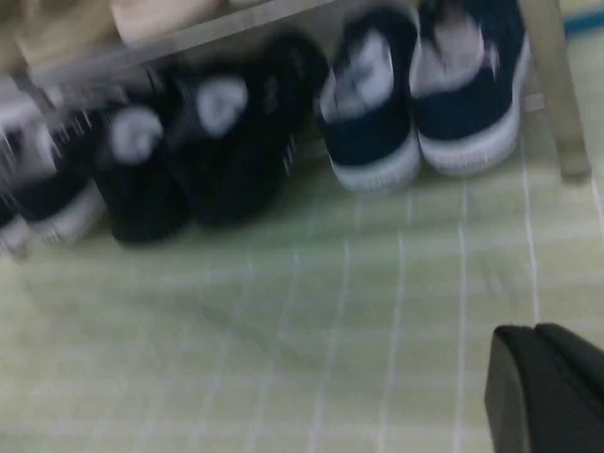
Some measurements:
Is the distance from the camera to the spot at [415, 273] greater than the distance to the spot at [121, 111]? Return a boolean.
False
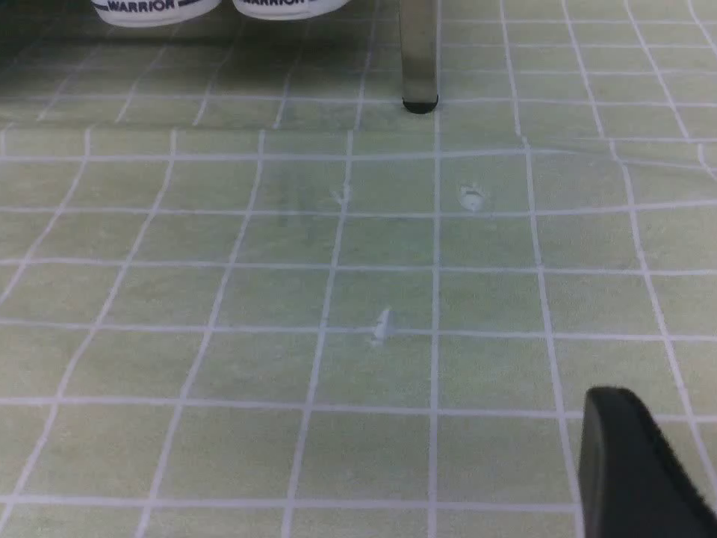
Is the distance from the camera to the spot at [298, 213] greater than the distance to the spot at [479, 429]? Return a boolean.
True
